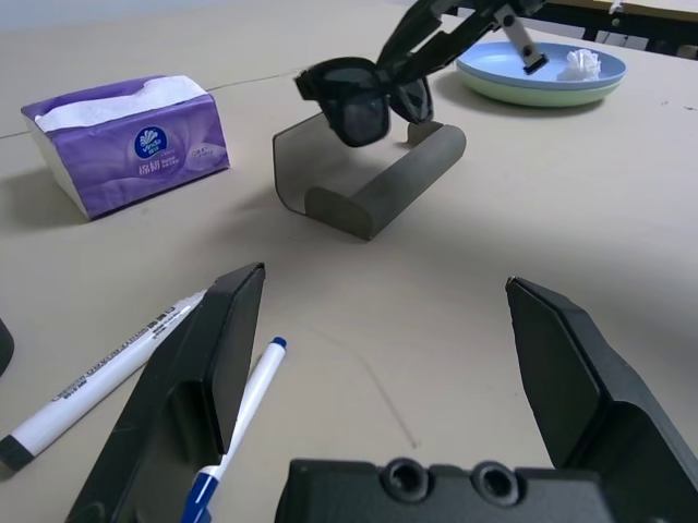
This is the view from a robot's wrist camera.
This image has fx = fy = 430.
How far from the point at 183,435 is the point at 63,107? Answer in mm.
Around 321 millimetres.
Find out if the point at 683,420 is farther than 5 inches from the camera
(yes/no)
Yes.
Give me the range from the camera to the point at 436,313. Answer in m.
Around 0.247 metres.
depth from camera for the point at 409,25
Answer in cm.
Around 25.9 centimetres.
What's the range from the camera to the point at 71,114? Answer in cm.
Around 30.0 centimetres.
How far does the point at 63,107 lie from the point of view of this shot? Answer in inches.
Around 12.1 inches.
